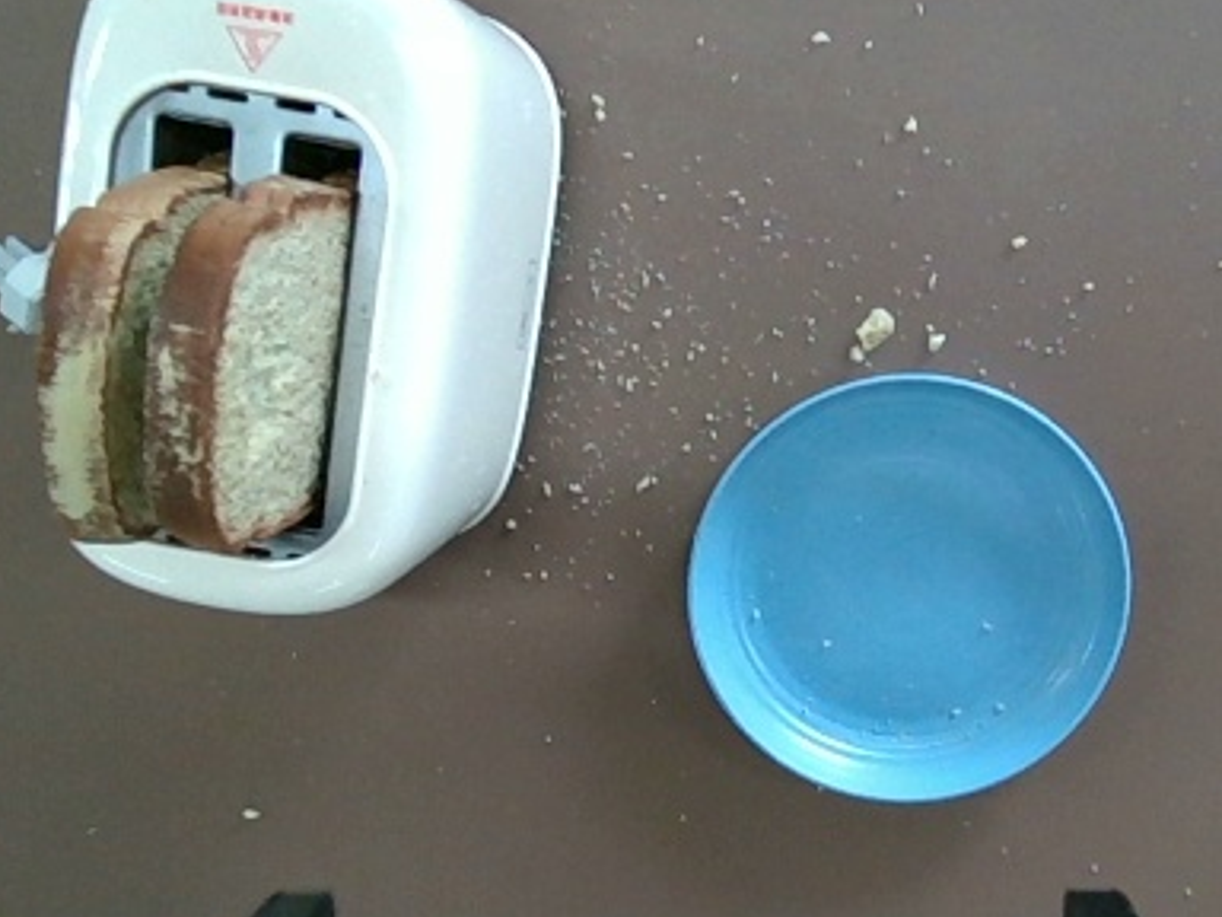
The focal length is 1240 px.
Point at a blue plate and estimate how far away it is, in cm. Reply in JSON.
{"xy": [908, 581], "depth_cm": 56.7}
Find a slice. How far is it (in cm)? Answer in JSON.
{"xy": [116, 246], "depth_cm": 32.8}
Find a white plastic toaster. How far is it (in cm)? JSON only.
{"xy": [307, 55], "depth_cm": 37.8}
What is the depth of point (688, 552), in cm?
57.0
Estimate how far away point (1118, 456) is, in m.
0.562
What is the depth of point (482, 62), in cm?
41.5
